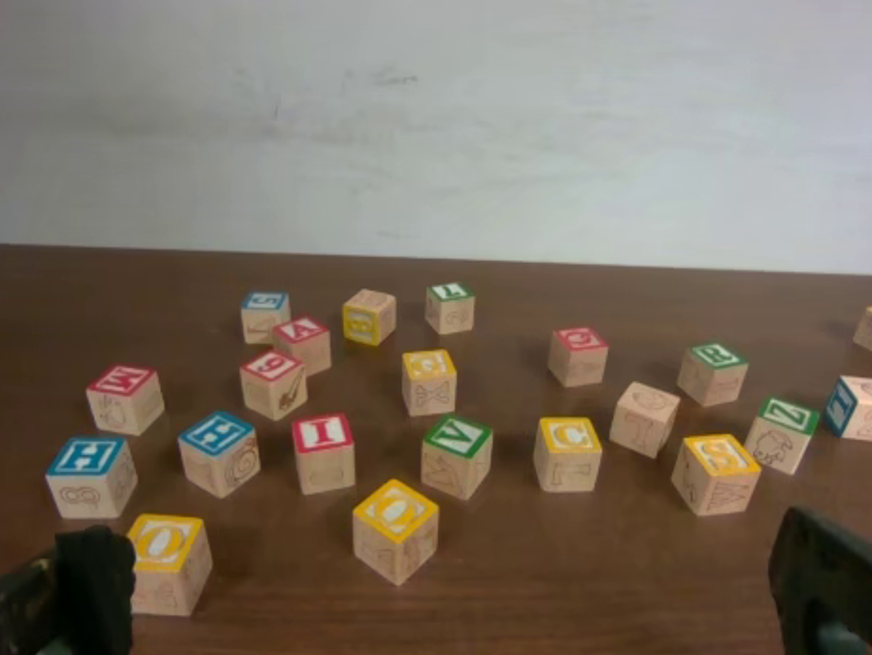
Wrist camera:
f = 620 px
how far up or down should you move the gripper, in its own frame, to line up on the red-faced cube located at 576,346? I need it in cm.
12.3 centimetres down
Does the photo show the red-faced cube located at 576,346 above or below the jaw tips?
above
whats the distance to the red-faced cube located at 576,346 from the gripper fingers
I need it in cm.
35.7 centimetres
